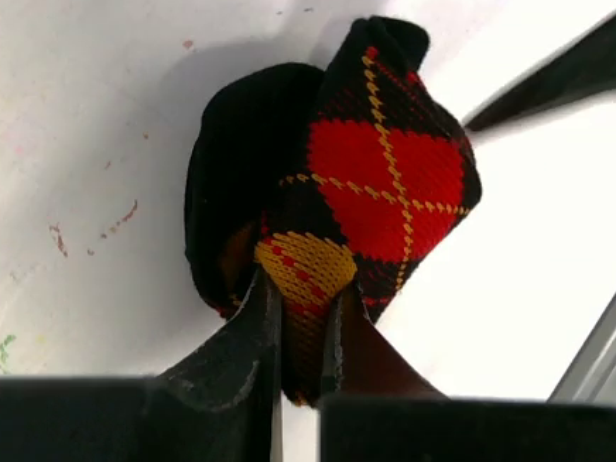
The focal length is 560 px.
<question>Could you check which is nearer to the camera, the black-orange argyle sock at (377, 166) or the spot at pixel (455, 290)?</question>
<answer>The black-orange argyle sock at (377, 166)</answer>
<question>Could you check which is nearer to the camera, the spot at pixel (51, 434) or the spot at pixel (113, 13)?</question>
<answer>The spot at pixel (51, 434)</answer>
<question>Could you check which is nearer to the camera, the spot at pixel (228, 375) or the spot at pixel (31, 10)?</question>
<answer>The spot at pixel (228, 375)</answer>
<question>Could you check which is nearer to the camera, the spot at pixel (143, 129) or the spot at pixel (448, 55)?</question>
<answer>The spot at pixel (143, 129)</answer>
<question>I'd like to know the distance between the black-orange argyle sock at (377, 166) and the spot at pixel (228, 375).</question>
<answer>Approximately 69 mm</answer>
<question>For the log: distance between the spot at pixel (448, 55) and the spot at pixel (455, 290)?</question>
<answer>Approximately 92 mm</answer>
